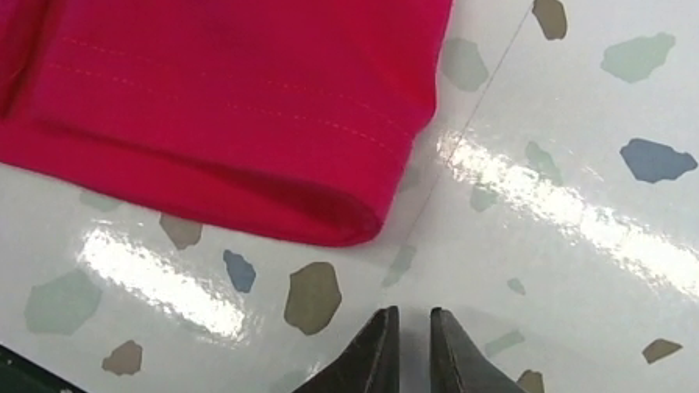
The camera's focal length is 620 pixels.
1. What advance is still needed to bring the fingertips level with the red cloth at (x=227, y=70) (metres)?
0.053m
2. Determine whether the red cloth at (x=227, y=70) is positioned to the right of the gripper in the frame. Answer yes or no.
no
